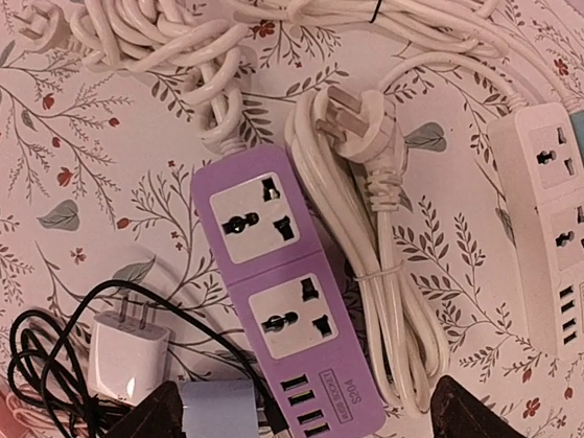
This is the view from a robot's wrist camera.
The z-distance from the camera to the spot at (145, 316) is 19.0 cm.
The camera is separated from the spot at (494, 377) by 19.4 cm.
The spot at (487, 78) appears at a camera distance of 19.8 cm.
Of the pair the spot at (305, 181) and the spot at (223, 15), the one farther out is the spot at (223, 15).
